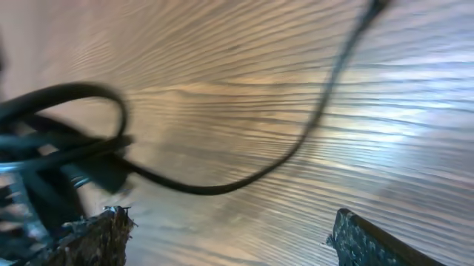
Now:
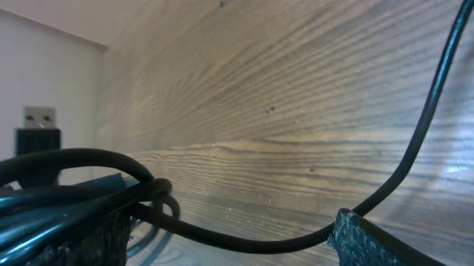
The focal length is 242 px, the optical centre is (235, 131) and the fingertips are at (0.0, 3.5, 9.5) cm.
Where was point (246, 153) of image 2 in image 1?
[201, 96]
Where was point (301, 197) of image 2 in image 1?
[255, 142]
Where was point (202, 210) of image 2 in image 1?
[154, 158]
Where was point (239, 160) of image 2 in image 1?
[194, 104]
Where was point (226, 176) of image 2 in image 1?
[179, 121]
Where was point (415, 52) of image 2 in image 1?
out of view
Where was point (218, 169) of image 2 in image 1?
[172, 114]
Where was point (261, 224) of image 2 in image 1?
[214, 170]
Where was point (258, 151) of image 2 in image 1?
[214, 94]
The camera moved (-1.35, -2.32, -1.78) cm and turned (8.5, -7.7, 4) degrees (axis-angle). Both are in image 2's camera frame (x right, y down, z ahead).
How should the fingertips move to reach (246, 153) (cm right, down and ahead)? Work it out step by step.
Same point in image 1: (201, 96)
Lens distortion: small
With the camera's turn undone = (201, 96) rotated by (-8.5, 7.7, -4) degrees = (233, 134)
Parallax in y = 134 − 153 = -19 px
Pixels from centre = 134 − 131 = 3 px
Depth = (focal length × move down − pixels from centre × move ahead) ÷ parallax = (242 × (-2.32) − 3 × (-1.78)) ÷ (-19) = (-561.44 − (-5.34)) ÷ (-19) = -556.1 ÷ (-19) = 29.3 cm
Right of the camera = (x − centre x) × depth ÷ focal length = (246 − 235) × 29.3 ÷ 242 = 1.3 cm
Down from the camera = (y − centre y) × depth ÷ focal length = (153 − 131) × 29.3 ÷ 242 = 2.7 cm
Offset = (right, down, depth) − fingertips = (1.3, 2.7, 29.3) − (0.0, 3.5, 9.5) = (1.3, -0.8, 19.8) cm
Between the fingers? no
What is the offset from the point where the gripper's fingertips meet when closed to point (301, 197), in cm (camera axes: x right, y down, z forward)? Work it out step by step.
Same point in image 1: (255, 142)
Lens distortion: small
With the camera's turn undone = (255, 142) rotated by (-8.5, 7.7, -4) degrees = (291, 176)
Parallax in y = 176 − 197 = -21 px
Pixels from centre = 176 − 131 = 45 px
Depth = (focal length × move down − pixels from centre × move ahead) ÷ parallax = (242 × (-2.32) − 45 × (-1.78)) ÷ (-21) = (-561.44 − (-80.1)) ÷ (-21) = -481.34 ÷ (-21) = 22.9 cm
Right of the camera = (x − centre x) × depth ÷ focal length = (301 − 235) × 22.9 ÷ 242 = 6.2 cm
Down from the camera = (y − centre y) × depth ÷ focal length = (197 − 131) × 22.9 ÷ 242 = 6.2 cm
Offset = (right, down, depth) − fingertips = (6.2, 6.2, 22.9) − (0.0, 3.5, 9.5) = (6.2, 2.7, 13.4) cm
Between the fingers? no
